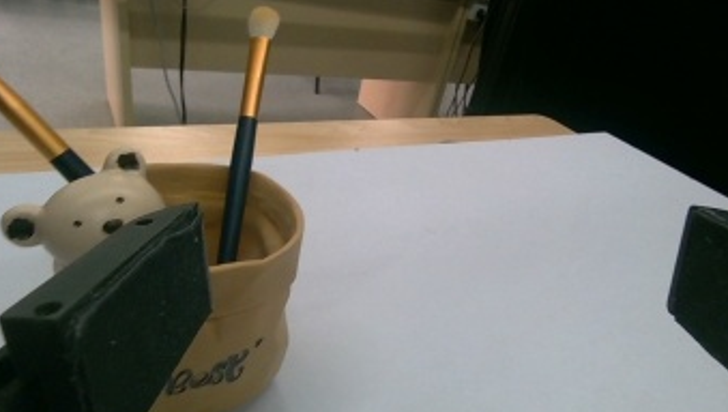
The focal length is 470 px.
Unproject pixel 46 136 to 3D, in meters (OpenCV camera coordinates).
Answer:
(-0.095, -0.021, 0.145)

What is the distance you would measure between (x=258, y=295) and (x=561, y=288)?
0.723 feet

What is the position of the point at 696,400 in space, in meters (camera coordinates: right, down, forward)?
(0.179, 0.105, 0.237)

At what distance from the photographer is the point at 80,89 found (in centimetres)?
200.7

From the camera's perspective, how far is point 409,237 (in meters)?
0.313

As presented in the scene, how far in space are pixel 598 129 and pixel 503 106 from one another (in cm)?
35.7

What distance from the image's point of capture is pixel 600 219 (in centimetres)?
39.2

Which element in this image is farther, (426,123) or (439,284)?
(426,123)

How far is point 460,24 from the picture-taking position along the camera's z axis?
1.781m

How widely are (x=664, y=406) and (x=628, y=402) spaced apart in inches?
0.86

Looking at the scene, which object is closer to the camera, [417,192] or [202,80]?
[417,192]

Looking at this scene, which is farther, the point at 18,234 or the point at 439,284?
the point at 439,284

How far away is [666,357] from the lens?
261 millimetres

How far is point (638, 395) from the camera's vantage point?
231 mm

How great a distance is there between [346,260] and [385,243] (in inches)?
1.36

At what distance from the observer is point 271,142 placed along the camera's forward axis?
0.430 m

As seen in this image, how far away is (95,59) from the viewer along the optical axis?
2.298 meters
